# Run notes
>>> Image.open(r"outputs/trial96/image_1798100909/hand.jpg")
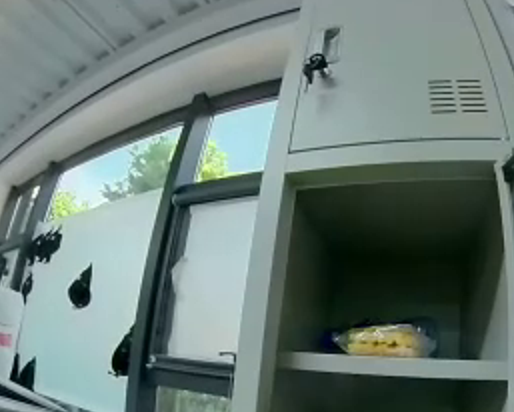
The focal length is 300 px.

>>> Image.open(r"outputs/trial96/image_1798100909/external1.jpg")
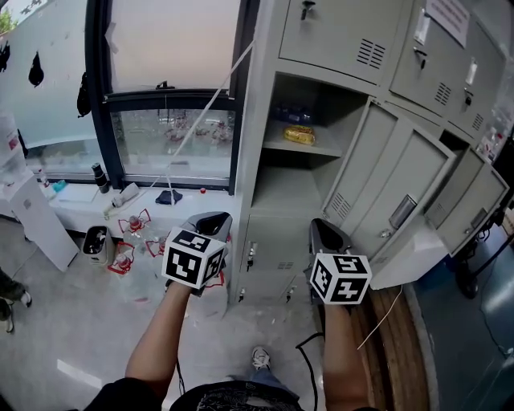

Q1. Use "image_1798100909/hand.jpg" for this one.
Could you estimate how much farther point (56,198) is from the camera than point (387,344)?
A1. around 2.197 meters

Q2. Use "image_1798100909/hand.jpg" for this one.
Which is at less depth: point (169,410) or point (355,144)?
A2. point (355,144)

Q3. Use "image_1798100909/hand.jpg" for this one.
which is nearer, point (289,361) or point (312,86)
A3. point (289,361)

